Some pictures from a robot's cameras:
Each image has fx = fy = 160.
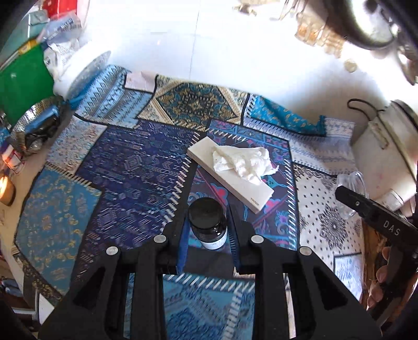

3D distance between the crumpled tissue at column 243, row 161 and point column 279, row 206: 11 centimeters
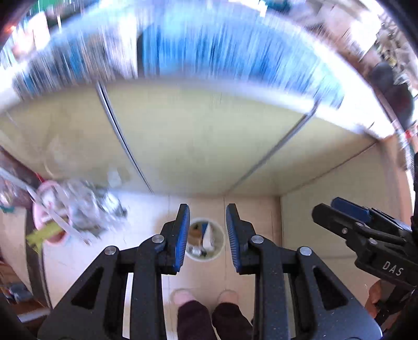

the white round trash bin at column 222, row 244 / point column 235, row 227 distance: 62 centimeters
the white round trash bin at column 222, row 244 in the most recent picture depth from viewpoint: 63 centimeters
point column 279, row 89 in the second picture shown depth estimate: 17 centimeters
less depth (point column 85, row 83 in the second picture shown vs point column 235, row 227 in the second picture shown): Point column 235, row 227 in the second picture shown
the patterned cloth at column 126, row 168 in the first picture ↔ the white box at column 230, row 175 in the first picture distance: 18 centimeters
